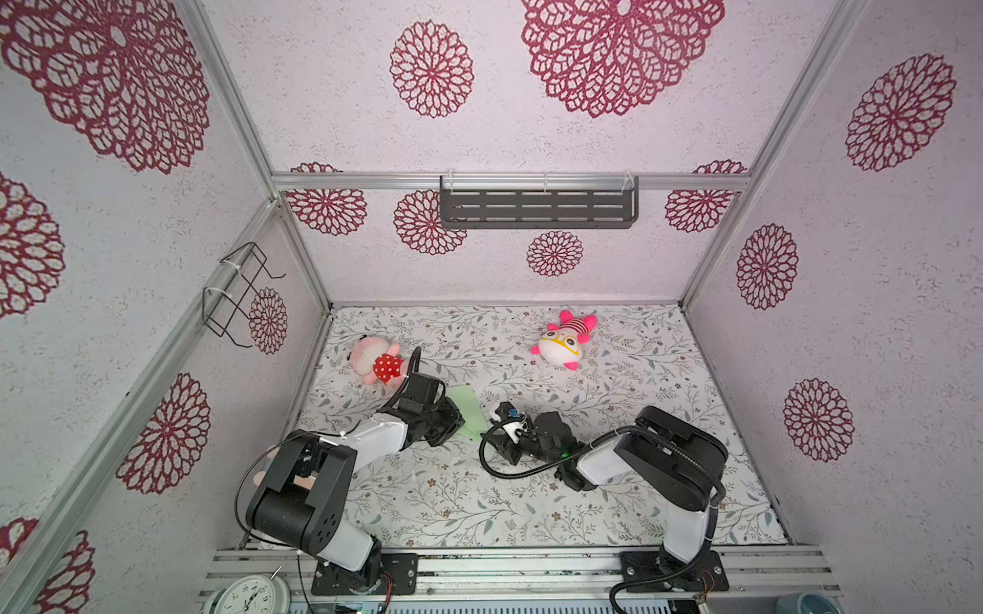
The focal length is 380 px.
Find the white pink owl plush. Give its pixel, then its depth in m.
(561, 344), 1.040 m
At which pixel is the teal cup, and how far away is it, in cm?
(800, 602), 66.4 cm
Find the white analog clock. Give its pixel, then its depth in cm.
(253, 593), 69.8 cm
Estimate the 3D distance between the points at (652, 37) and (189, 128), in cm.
89.8
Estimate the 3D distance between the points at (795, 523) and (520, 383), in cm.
69.4
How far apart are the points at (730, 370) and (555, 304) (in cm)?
54.1
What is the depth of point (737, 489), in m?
0.866
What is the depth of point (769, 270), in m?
0.931
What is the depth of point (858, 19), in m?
0.695
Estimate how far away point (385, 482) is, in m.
0.874
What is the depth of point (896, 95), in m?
0.634
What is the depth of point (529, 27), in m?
0.731
